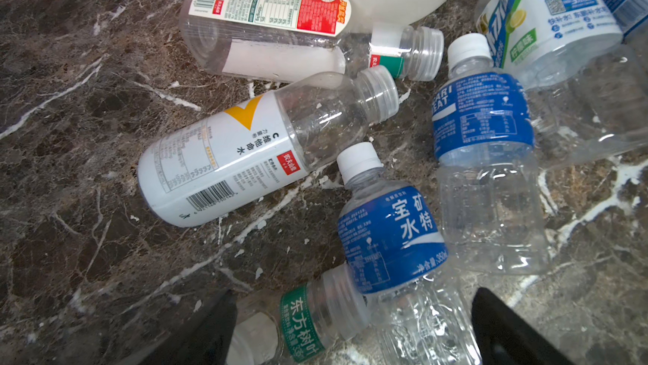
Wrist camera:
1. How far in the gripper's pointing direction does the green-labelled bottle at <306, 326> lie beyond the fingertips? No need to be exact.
3 centimeters
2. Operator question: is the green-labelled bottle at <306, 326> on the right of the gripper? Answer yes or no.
no
